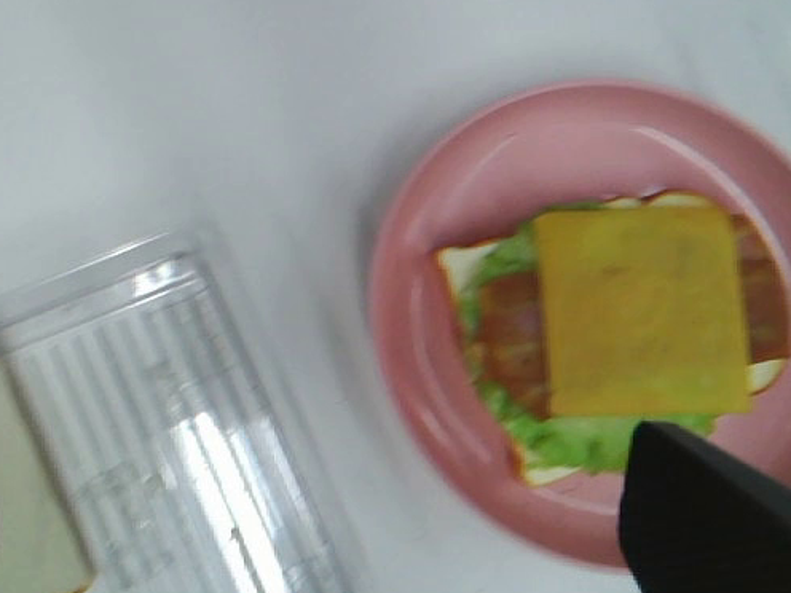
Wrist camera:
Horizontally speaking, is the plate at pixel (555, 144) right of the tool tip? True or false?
true
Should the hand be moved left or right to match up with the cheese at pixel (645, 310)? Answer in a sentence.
Relative to my fingers, the cheese at pixel (645, 310) is on my right.
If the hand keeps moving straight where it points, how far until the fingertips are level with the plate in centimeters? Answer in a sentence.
The forward offset of the plate from the gripper's fingertips along the tool axis is 25.1 cm.
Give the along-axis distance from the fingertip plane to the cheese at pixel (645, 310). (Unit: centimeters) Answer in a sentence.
For the fingertips to be even with the cheese at pixel (645, 310), the arm must advance 19.1 cm.
